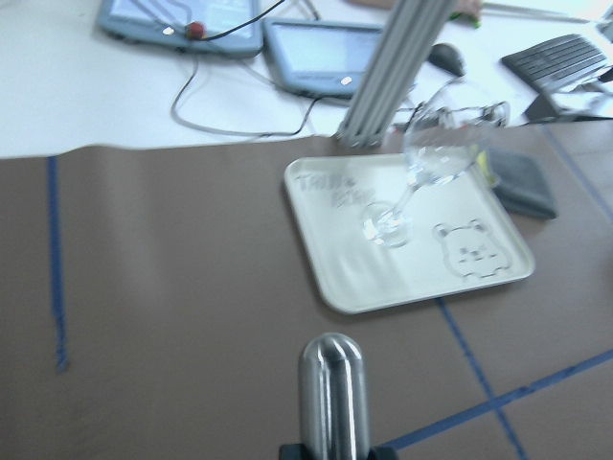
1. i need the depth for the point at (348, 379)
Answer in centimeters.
13.1 centimeters
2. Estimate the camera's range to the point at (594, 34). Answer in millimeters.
1158 millimeters
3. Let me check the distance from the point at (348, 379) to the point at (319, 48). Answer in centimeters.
77.8 centimeters
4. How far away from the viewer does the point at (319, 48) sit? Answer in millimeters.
810 millimeters
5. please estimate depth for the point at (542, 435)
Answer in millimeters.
432 millimeters
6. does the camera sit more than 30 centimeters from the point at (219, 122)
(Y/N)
Y
